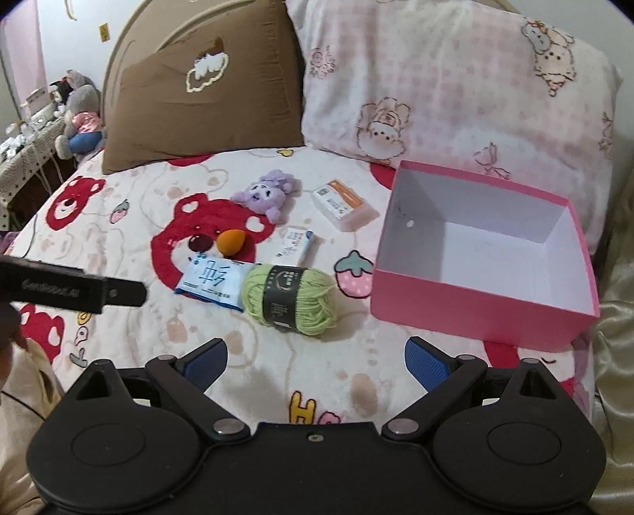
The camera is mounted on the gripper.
Input: distance camera the pink box near (481, 317)
Output: Depth: 29.4 cm.
Input: Checking: how far is the bear-print blanket near (131, 237) from the yarn ball near (290, 299)?
Output: Looks like 41.0 cm.
Input: What's the z-distance of the yarn ball near (290, 299) from the camera?
Output: The depth is 33.8 cm.
Input: Report the point-to-point distance between the tissue pack near (216, 282) and the surface at (446, 403).
Output: Around 40.2 cm.
